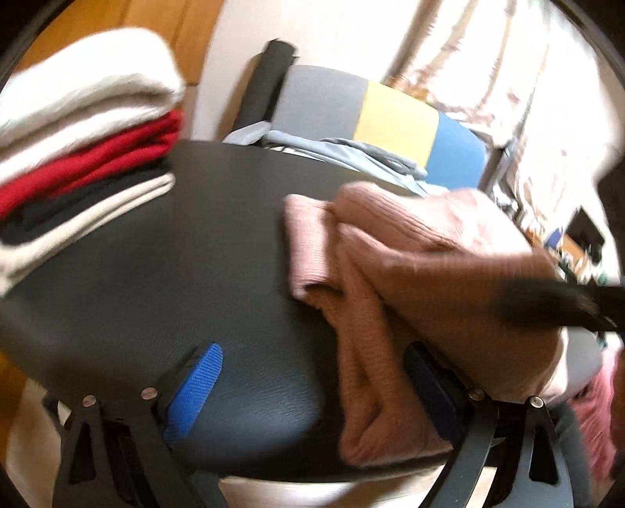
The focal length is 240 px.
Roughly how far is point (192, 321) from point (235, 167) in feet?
0.964

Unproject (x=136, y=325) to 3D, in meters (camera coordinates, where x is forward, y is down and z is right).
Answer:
(0.116, 0.032, -0.107)

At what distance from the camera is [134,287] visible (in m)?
0.135

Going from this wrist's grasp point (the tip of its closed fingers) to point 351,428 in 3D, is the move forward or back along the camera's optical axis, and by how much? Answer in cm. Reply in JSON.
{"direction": "back", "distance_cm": 3.2}

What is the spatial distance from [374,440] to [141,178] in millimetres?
284

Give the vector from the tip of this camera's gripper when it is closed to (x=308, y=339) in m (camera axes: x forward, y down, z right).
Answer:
(0.016, 0.007, -0.001)

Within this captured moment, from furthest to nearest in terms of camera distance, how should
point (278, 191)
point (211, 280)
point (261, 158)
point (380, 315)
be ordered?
1. point (261, 158)
2. point (278, 191)
3. point (211, 280)
4. point (380, 315)

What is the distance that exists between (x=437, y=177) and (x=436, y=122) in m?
0.286

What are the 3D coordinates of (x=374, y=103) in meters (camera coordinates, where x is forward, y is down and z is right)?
(0.849, -0.755, 0.283)

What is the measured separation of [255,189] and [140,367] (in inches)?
10.05

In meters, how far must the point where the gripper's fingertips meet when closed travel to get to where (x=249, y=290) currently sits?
0.060

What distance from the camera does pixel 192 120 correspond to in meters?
0.997

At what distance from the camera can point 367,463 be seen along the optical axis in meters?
0.082

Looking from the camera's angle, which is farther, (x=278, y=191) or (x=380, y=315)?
(x=278, y=191)

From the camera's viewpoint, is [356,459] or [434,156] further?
[434,156]

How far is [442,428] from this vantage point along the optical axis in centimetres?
6.0

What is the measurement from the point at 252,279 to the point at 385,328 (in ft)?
0.334

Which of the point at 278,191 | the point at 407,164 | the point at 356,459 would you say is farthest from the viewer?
the point at 407,164

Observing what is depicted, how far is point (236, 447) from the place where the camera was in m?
0.086

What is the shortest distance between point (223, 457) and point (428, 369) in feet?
0.322

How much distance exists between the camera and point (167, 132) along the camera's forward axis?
17.6 cm

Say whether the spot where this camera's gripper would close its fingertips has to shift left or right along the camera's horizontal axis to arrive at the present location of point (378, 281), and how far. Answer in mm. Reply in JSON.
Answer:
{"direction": "right", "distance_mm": 37}

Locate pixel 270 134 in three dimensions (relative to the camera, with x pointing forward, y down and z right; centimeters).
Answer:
(80.2, -53.1, -15.8)

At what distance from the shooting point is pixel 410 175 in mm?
935

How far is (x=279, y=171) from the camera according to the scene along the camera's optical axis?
375mm

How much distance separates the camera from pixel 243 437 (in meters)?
0.091

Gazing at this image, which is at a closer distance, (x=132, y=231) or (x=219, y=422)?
(x=219, y=422)
